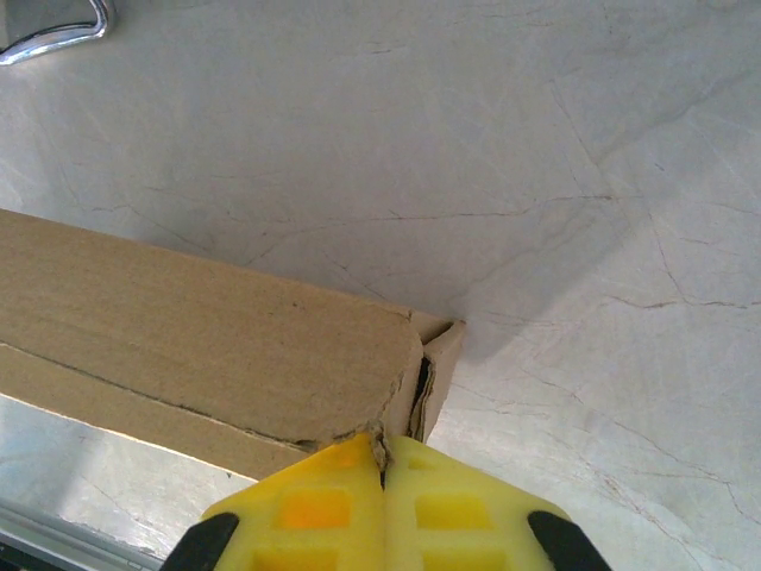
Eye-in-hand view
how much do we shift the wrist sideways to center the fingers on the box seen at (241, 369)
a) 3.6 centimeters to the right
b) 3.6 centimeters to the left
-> b) 3.6 centimeters to the left
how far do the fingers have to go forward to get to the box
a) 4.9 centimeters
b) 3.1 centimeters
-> b) 3.1 centimeters
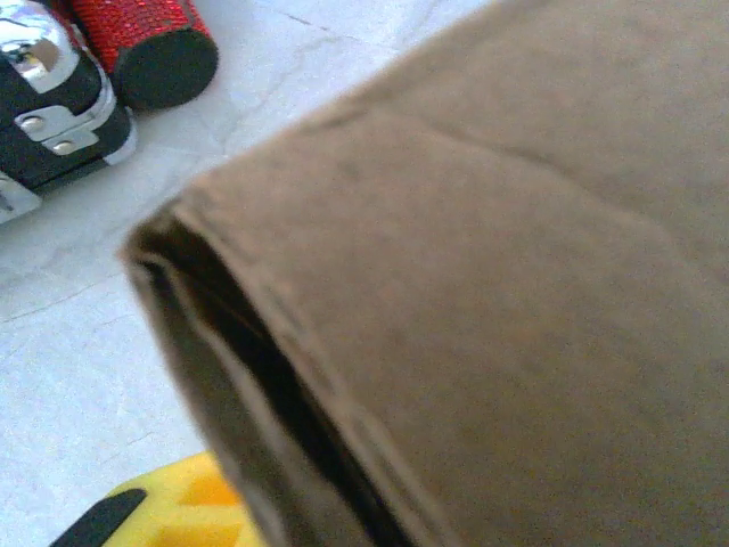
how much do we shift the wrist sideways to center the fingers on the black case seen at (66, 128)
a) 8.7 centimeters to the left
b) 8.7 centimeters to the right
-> a) 8.7 centimeters to the left
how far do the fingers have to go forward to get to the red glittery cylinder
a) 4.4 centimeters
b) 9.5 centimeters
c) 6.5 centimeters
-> b) 9.5 centimeters
